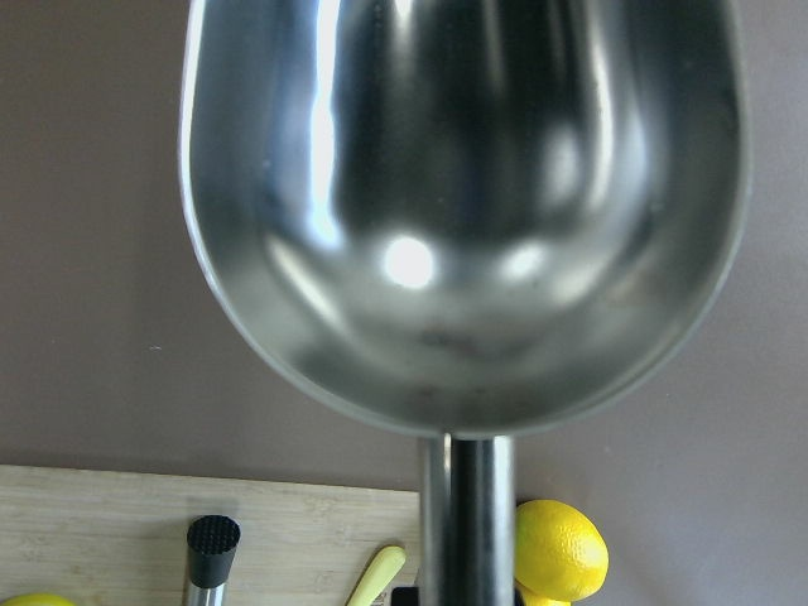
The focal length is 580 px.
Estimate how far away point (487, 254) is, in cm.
14.9
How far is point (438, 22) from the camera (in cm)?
14.8
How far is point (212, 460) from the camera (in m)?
0.38
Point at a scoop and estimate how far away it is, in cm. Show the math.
Pixel: (463, 208)
Edge pixels: (220, 302), (710, 302)
Apparent span = 710 − 220 = 490 px
Real span ≈ 12.3 cm
Depth = focal length × real span ÷ apparent span = 580 × 12.3 ÷ 490 = 14.6 cm
